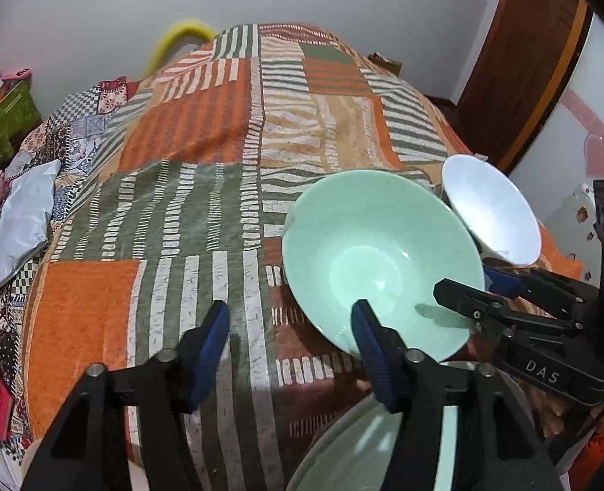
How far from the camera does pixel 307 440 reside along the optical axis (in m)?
0.122

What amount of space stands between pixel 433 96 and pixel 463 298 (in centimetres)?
236.6

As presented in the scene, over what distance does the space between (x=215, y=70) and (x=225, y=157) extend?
23.1cm

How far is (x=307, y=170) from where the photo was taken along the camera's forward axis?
10.99 inches

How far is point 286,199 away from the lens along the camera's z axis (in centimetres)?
23.4

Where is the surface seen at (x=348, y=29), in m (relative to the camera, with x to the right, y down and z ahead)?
(0.297, -1.290, 1.125)

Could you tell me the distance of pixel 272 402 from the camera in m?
0.134

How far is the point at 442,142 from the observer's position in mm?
386

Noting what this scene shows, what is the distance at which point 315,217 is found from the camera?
17.2 cm

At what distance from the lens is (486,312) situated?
0.115 m

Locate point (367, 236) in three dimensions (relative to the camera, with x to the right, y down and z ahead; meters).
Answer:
(0.053, -0.007, 0.206)

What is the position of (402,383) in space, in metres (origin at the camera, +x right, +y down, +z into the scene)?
(0.032, 0.043, 0.068)

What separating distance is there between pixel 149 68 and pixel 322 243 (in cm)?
145.6

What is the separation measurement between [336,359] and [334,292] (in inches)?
1.91

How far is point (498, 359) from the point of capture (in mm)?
87

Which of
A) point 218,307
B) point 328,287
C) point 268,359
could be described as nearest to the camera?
point 218,307

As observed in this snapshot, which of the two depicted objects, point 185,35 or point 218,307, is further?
point 185,35

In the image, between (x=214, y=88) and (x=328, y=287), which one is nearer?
(x=328, y=287)

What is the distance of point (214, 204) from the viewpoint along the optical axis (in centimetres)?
22.2

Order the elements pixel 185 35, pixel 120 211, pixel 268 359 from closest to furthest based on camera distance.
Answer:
1. pixel 268 359
2. pixel 120 211
3. pixel 185 35

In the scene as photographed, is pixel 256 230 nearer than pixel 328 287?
No

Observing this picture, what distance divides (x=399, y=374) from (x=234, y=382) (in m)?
0.109

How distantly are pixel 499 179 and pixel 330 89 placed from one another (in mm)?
294
